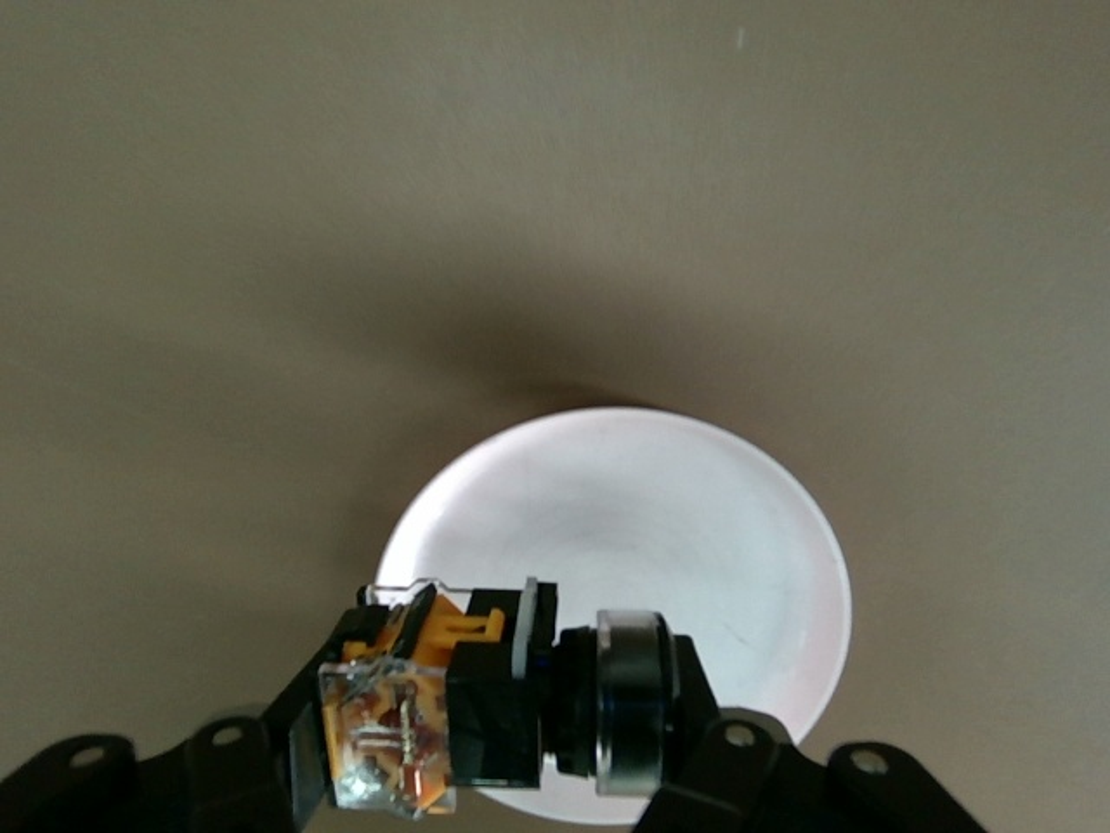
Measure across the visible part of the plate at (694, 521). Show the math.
Actual size: about 17.1 cm
Edges: (447, 467), (850, 619)
Size in the image = sqrt((850 - 447)^2 + (619 - 467)^2) = 431 px
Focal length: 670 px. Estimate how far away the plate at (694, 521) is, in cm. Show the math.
Distance from the camera = focal length * actual size / size in the image = 670 * 17.1 / 431 = 26.6 cm
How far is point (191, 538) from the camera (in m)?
0.273
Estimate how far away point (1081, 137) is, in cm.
22.8
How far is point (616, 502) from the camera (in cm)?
26.5
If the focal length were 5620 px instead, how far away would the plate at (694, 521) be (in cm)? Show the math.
Distance from the camera = focal length * actual size / size in the image = 5620 * 17.1 / 431 = 223.0 cm
